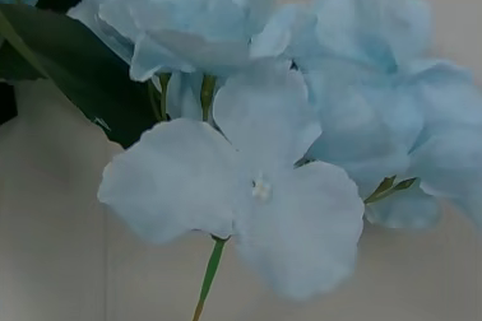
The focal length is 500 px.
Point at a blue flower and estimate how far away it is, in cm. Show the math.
Location: (300, 233)
Endpoints: (188, 118), (304, 297)
Size in the image = √((304 - 188)² + (297 - 118)²) = 213 px
Physical size ≈ 5.1 cm
Distance from the camera = focal length · physical size / size in the image = 500 · 5.1 / 213 = 12.0 cm
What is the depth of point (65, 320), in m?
0.326
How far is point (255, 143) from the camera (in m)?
0.122
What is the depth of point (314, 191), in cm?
11.5
